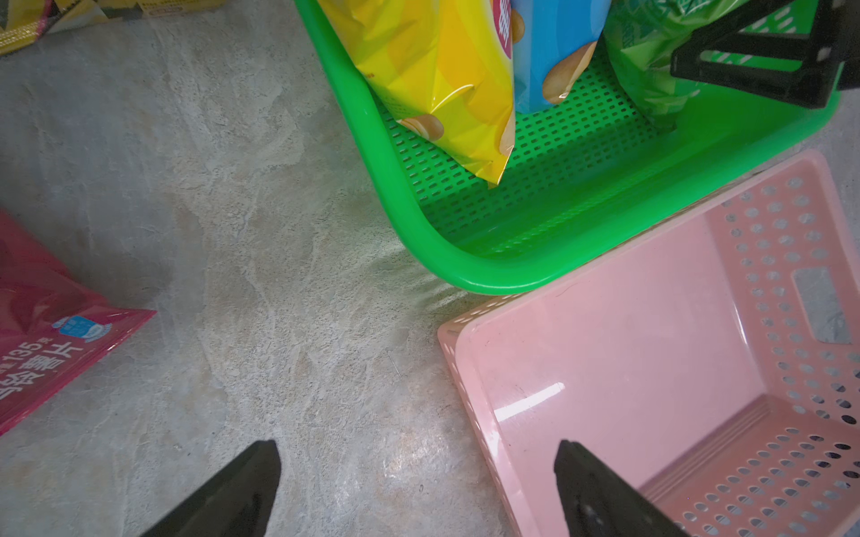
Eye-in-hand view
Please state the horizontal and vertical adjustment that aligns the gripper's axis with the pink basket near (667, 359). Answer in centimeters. It's 23.9 cm right and 10.7 cm down in the gripper's frame.
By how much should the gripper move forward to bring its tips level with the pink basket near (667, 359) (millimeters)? Something like 163 mm.
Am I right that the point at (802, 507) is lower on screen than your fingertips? Yes.
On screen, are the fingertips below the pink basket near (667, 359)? Yes.
